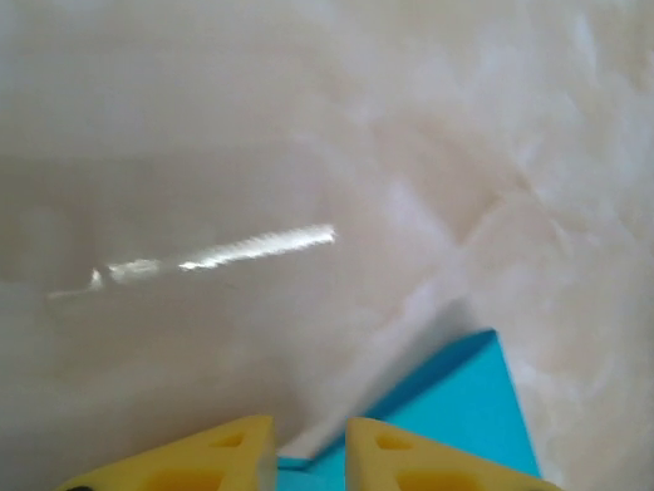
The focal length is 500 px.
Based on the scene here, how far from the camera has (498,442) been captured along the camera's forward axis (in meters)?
0.126

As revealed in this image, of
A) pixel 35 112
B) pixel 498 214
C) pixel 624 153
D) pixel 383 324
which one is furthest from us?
pixel 624 153

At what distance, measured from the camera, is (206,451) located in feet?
0.238

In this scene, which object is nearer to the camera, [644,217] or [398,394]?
[398,394]

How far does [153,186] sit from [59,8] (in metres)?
0.029

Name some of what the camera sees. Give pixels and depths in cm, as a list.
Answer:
- paper (456, 406): 11.6 cm

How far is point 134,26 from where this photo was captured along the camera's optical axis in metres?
0.077

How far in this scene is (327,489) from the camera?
101 millimetres

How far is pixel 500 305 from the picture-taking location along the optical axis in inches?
5.10

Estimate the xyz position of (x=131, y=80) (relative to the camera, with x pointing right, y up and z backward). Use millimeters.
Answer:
(-31, 26, -77)

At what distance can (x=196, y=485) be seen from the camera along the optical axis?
69 millimetres

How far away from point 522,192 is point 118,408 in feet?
0.359

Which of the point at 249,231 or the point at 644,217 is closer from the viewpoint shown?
the point at 249,231

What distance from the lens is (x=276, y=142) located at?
0.300 feet

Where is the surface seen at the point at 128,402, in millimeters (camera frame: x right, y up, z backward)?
(-32, -26, -78)

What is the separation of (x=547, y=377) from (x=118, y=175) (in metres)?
0.127

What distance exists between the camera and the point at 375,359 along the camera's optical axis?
0.351ft

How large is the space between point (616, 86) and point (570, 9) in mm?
32
